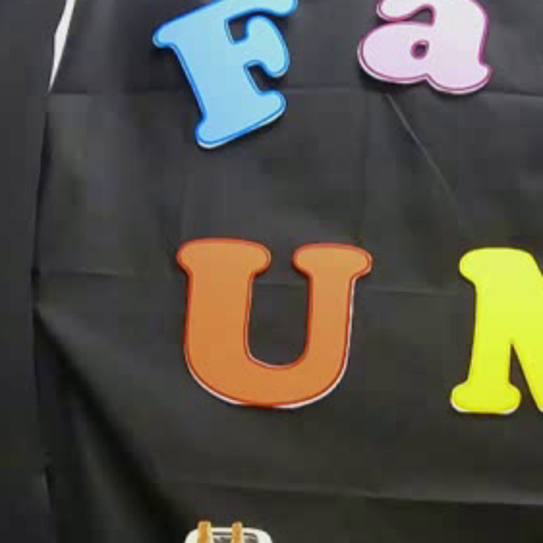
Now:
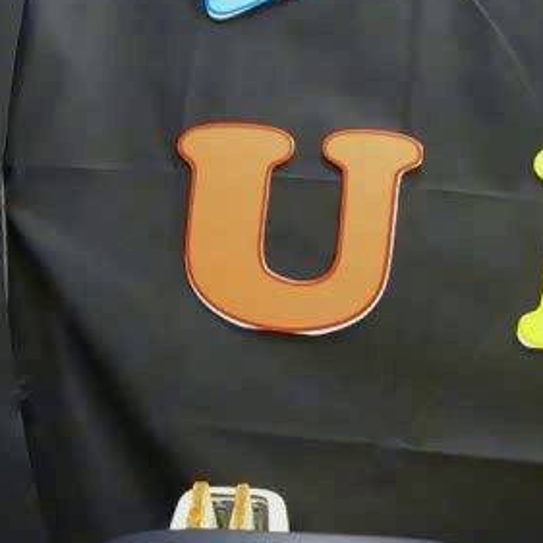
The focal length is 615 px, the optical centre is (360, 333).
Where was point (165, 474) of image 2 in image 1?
[167, 523]
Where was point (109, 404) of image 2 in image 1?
[119, 468]
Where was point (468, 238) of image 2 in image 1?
[408, 327]
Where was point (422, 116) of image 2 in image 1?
[370, 230]
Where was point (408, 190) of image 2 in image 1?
[361, 291]
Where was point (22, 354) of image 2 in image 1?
[43, 425]
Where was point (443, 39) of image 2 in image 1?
[385, 164]
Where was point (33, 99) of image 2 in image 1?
[52, 210]
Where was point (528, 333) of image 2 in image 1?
[460, 400]
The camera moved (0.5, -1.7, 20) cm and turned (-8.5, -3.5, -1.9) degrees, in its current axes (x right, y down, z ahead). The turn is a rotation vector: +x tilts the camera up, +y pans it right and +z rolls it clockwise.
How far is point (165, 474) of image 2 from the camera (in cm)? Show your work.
Same point in image 1: (167, 523)
Lens distortion: too large to triangulate
Estimated depth ≈ 84.5 cm
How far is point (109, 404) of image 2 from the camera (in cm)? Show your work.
Same point in image 1: (119, 468)
Lens distortion: too large to triangulate
Estimated depth ≈ 85.0 cm
